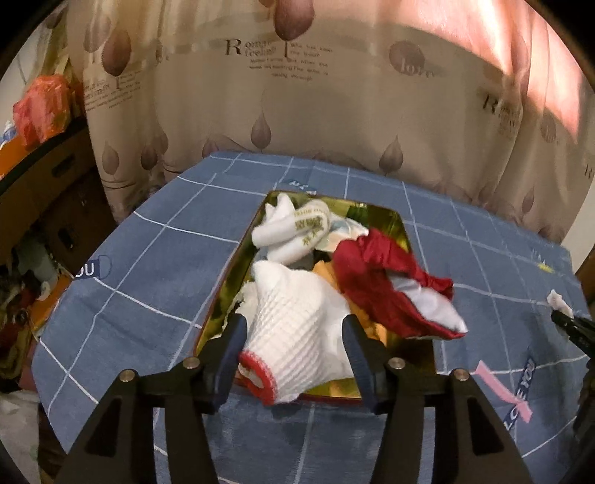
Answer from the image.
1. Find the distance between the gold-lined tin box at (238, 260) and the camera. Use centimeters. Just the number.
20.4
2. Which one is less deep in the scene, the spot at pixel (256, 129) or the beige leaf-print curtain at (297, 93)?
beige leaf-print curtain at (297, 93)
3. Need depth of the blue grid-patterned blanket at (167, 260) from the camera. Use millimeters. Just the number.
255
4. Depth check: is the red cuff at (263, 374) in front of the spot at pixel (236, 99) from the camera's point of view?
yes
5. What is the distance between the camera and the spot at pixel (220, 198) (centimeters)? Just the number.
35.9
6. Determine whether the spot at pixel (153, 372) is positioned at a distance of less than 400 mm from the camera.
yes
